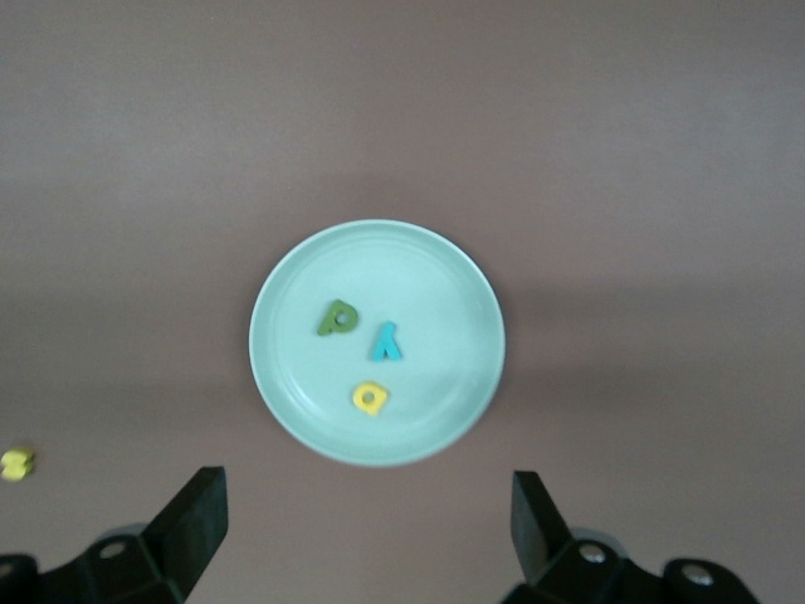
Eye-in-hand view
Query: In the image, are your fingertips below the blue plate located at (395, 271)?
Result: yes
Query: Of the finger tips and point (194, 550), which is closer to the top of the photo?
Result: the finger tips
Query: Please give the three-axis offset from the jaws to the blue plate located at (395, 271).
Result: right 0.5cm, up 5.9cm, forward 23.2cm
